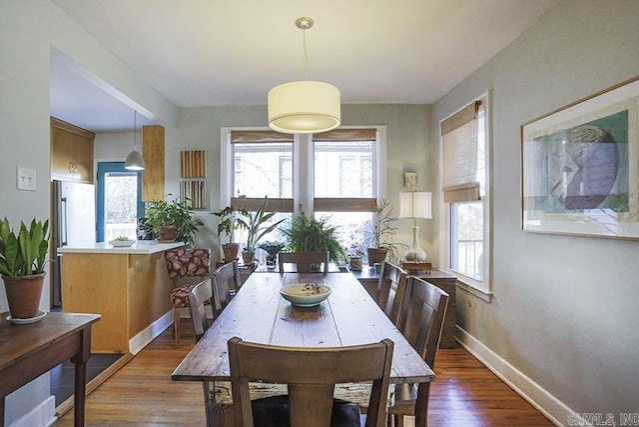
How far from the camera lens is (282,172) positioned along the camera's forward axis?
4137 mm

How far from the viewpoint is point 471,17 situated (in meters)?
2.29

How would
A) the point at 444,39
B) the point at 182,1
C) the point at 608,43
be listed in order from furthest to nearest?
the point at 444,39 > the point at 182,1 > the point at 608,43

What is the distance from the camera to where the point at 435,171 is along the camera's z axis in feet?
13.0

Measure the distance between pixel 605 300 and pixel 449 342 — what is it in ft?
5.48

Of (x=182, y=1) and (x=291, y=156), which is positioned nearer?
(x=182, y=1)

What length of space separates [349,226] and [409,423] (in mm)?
2343

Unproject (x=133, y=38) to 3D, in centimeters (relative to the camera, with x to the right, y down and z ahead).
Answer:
(-136, -128, 255)

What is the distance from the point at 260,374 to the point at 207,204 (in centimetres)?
354

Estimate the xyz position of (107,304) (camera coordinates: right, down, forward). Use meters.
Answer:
(-1.82, 0.78, 3.00)

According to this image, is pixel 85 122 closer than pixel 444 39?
No

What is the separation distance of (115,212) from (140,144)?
1.11 m

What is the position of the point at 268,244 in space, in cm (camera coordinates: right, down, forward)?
(-55, 33, 376)

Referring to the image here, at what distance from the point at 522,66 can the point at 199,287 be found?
8.51 feet

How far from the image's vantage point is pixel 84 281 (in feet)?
9.83

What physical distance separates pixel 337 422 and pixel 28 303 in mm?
1441

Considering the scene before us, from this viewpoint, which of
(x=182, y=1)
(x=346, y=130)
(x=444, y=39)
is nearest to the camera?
(x=182, y=1)

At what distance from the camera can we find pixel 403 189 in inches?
161

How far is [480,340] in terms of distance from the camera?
121 inches

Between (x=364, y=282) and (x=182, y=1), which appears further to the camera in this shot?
(x=364, y=282)

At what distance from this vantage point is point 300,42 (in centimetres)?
263

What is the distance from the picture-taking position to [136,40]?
2.58m

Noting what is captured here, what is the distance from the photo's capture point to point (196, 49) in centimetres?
272
